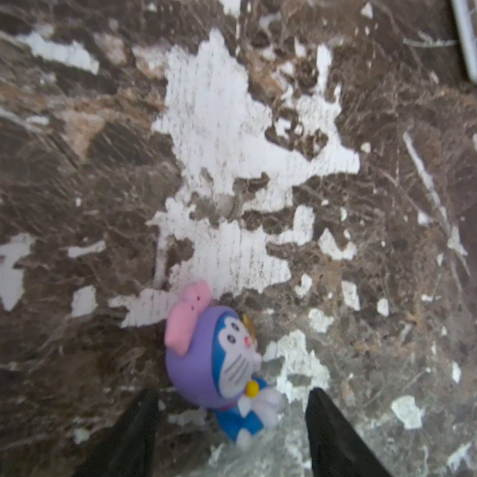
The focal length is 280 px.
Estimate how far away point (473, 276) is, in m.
0.158
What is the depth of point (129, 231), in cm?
9.6
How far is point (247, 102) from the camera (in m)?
0.111
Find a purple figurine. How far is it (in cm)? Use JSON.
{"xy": [212, 359], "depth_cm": 7.7}
